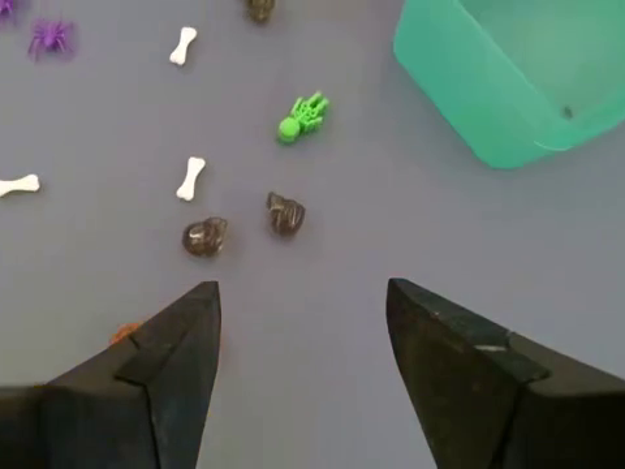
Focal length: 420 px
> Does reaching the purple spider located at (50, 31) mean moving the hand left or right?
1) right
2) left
2
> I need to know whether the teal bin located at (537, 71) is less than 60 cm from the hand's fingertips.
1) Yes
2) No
1
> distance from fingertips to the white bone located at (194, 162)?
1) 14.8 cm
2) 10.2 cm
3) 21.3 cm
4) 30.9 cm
1
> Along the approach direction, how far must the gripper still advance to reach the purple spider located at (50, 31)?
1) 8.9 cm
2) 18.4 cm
2
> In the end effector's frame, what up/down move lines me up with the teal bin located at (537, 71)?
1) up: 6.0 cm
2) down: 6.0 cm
1
